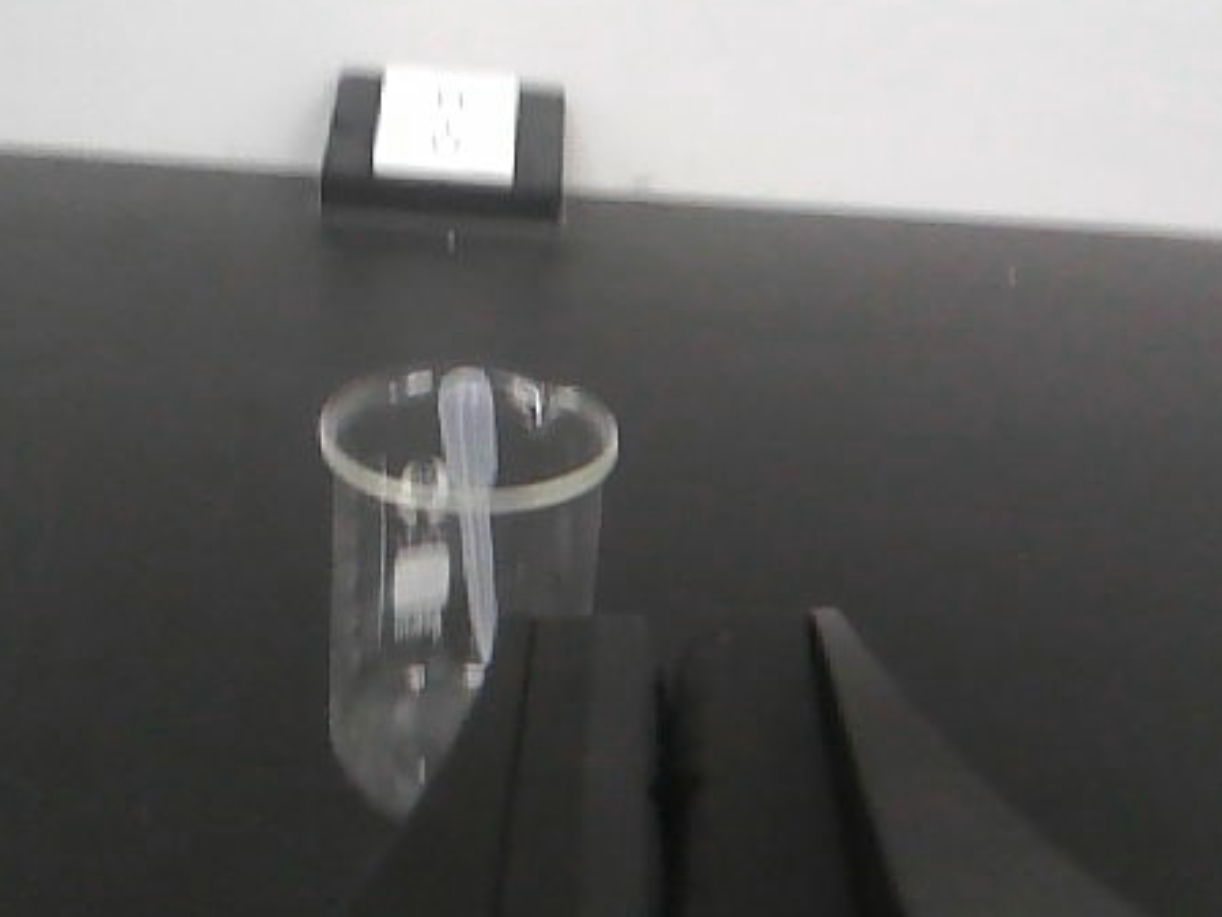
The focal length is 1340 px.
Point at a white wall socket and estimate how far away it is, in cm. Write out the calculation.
Pixel: (447, 123)
Edge pixels: (378, 119), (516, 130)
Span in the image = √((516 − 378)² + (130 − 119)²) = 138 px
Physical span ≈ 8.6 cm
Distance = focal length × physical span / span in the image = 1340 × 8.6 / 138 = 83.5 cm
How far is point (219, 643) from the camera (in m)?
0.409
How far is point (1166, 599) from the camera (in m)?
0.487
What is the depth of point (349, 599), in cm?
34.5
